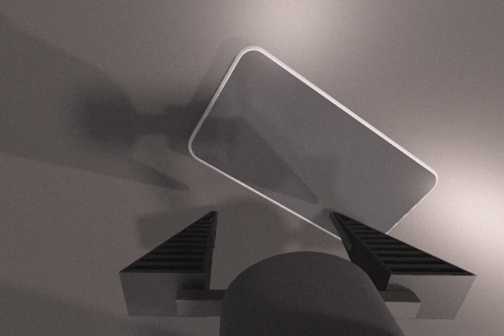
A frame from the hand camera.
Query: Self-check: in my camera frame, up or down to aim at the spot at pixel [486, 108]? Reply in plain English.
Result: Go up to aim at the spot at pixel [486, 108].
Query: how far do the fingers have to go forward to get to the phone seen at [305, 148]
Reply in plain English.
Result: Something like 0.3 inches.
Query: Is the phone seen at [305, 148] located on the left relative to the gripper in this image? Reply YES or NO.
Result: NO
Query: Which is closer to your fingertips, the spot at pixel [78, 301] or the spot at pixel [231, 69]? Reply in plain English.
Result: The spot at pixel [231, 69] is the closer one.
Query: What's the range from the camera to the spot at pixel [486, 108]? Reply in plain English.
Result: Roughly 5.9 inches from the viewpoint.
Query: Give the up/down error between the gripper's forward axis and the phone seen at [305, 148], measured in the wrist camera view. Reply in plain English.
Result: The phone seen at [305, 148] is 1.6 inches up.
